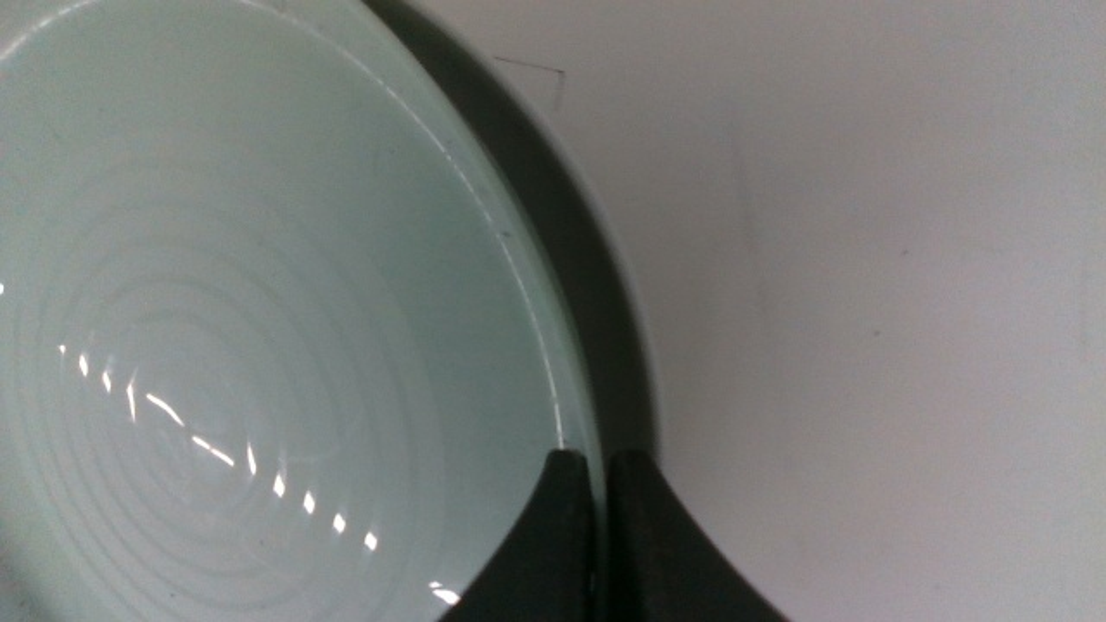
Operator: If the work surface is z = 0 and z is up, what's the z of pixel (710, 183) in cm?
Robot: Its height is 0.0 cm.
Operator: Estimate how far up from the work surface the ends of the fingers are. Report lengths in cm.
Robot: The drop is 4.0 cm.
